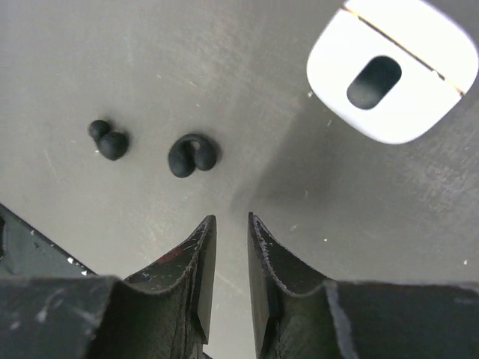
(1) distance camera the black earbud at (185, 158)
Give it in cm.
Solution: 16.1 centimetres
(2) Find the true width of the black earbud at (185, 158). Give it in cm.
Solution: 1.9 centimetres
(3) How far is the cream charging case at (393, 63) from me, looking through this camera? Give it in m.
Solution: 0.098 metres
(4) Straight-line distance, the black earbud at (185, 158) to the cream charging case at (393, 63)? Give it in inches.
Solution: 4.2 inches
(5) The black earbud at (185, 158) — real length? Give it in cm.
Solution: 2.7 centimetres
